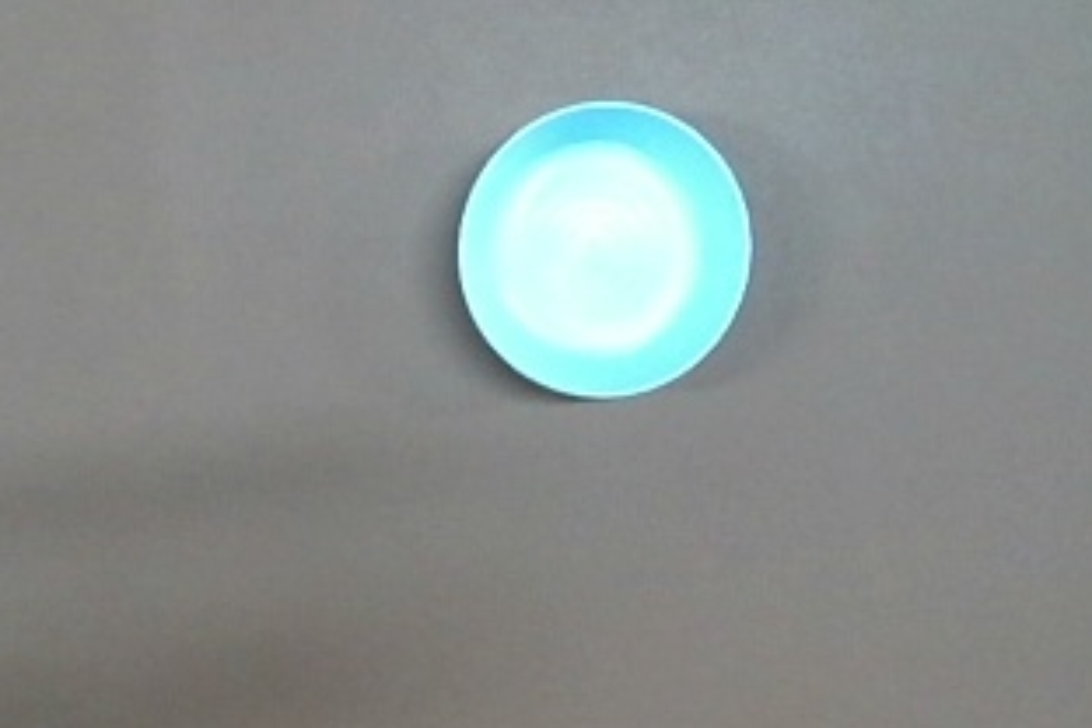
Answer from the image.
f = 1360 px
[INFO] the blue bowl near 607,250 est. width: 12.4 centimetres
[INFO] sensor-to-blue bowl near 607,250 distance: 59.2 centimetres
